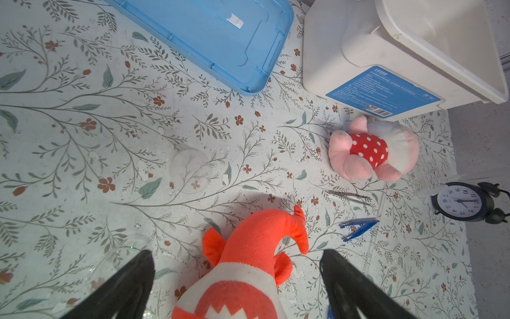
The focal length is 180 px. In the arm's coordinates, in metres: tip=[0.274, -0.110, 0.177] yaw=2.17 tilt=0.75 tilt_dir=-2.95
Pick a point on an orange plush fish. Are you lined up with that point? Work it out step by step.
Orange plush fish: pixel (236, 291)
Spot straight below the gripper: (195, 222)
Offset right in the picture ~ 0.034 m
Offset up in the picture ~ -0.057 m
Picture right, in the arm's axes = (cos(yaw), sin(yaw)) = (cos(2.17), sin(2.17)) = (-0.564, 0.826)
Picture up, in the arm's axes = (-sin(yaw), cos(yaw)) = (-0.826, -0.564)
Move = offset right * picture right + offset up * picture up = 0.034 * (-0.564, 0.826) + (-0.057) * (-0.826, -0.564) = (0.028, 0.060) m
New position = tip + move = (0.274, -0.110) + (0.028, 0.060) = (0.302, -0.050) m
Distance to move = sqrt(0.028**2 + 0.060**2) = 0.066 m
Lined up (within 0.02 m)? 0.066 >= 0.02, so no
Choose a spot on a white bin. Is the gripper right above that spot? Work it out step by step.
White bin: pixel (402, 59)
Spot straight below the gripper: (195, 222)
Offset right in the picture ~ 0.263 m
Offset up in the picture ~ 0.210 m
Picture right, in the arm's axes = (cos(yaw), sin(yaw)) = (cos(2.17), sin(2.17)) = (-0.564, 0.826)
Picture up, in the arm's axes = (-sin(yaw), cos(yaw)) = (-0.826, -0.564)
Move = offset right * picture right + offset up * picture up = 0.263 * (-0.564, 0.826) + 0.210 * (-0.826, -0.564) = (-0.322, 0.099) m
New position = tip + move = (0.274, -0.110) + (-0.322, 0.099) = (-0.048, -0.011) m
Distance to move = sqrt((-0.322)**2 + 0.099**2) = 0.337 m
Lined up (within 0.02 m)? 0.337 >= 0.02, so no
